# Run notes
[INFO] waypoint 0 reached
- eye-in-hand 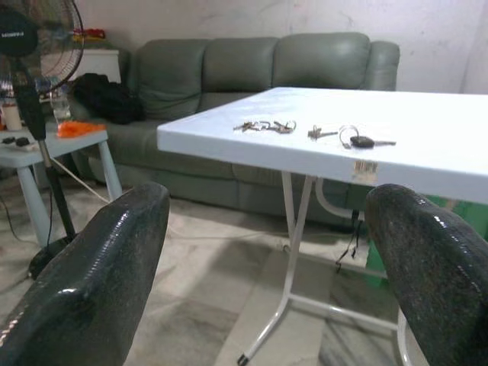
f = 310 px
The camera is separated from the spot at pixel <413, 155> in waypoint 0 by 45.6 cm.
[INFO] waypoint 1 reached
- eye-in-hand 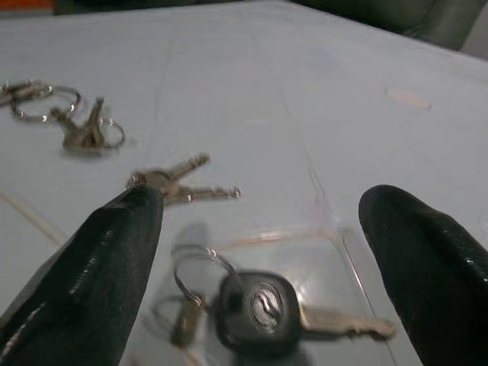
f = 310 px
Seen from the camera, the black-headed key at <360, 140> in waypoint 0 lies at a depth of 49.7 cm.
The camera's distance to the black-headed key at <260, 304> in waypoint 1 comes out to 12.2 cm.
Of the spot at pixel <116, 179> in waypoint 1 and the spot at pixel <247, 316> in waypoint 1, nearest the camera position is the spot at pixel <247, 316> in waypoint 1.
